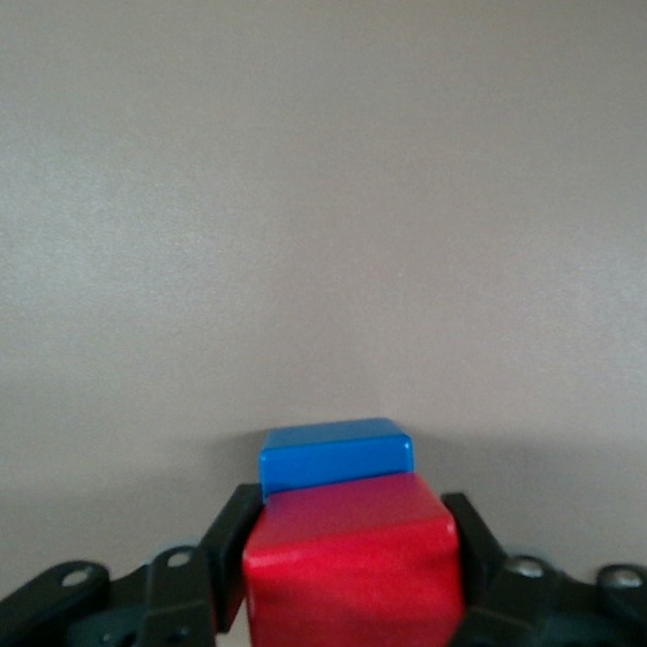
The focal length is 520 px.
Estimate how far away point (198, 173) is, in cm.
20.7
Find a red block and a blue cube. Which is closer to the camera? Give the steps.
Red block: at (352, 568), depth: about 13.0 cm
Blue cube: at (334, 456), depth: about 16.6 cm
Compare the depths: 13.0 < 16.6
Answer: red block
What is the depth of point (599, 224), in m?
0.24
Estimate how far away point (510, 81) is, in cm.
23.1
